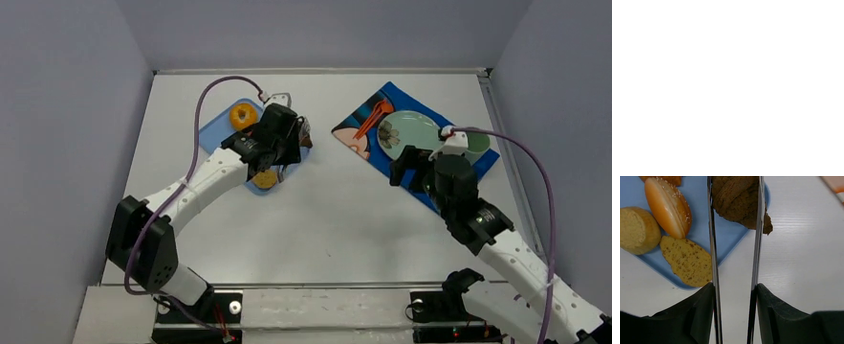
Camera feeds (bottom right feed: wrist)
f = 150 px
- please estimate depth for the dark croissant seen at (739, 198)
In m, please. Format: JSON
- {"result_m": 0.169}
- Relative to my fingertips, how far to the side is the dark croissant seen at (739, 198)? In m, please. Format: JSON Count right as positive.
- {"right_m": 0.003}
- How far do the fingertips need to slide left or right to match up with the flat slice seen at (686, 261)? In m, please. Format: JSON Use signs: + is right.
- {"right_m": -0.080}
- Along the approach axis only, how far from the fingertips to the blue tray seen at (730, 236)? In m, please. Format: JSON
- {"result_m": 0.117}
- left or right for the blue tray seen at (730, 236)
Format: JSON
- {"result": "left"}
